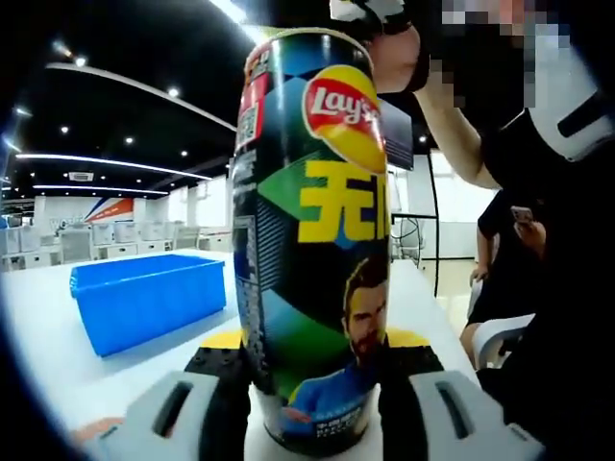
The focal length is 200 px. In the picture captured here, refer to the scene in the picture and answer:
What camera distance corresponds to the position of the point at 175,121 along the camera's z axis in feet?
8.603

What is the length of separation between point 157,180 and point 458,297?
25.096 ft

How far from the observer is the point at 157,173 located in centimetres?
441.4

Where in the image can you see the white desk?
[58,374]

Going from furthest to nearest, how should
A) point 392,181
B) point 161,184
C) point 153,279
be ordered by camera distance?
point 161,184
point 392,181
point 153,279

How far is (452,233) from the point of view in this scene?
3.943m

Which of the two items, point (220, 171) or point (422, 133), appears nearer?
point (422, 133)

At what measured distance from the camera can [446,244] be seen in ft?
13.118

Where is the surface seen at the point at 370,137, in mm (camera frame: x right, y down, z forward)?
(19, -32, 61)

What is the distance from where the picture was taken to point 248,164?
0.201 feet

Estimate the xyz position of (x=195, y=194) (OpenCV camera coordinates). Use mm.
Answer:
(-3642, -1181, 5327)

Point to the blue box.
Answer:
[144,298]

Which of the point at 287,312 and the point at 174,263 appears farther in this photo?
the point at 174,263

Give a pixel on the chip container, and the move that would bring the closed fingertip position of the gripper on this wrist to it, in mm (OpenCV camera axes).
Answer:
(312, 241), offset (2, -48, -67)

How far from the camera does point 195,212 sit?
5315 mm

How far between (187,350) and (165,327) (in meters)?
0.053

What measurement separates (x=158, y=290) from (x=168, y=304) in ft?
0.082

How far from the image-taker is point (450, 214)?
395.3 cm

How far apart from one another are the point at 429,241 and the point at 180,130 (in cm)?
570.1

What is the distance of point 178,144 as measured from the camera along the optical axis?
343.7 cm
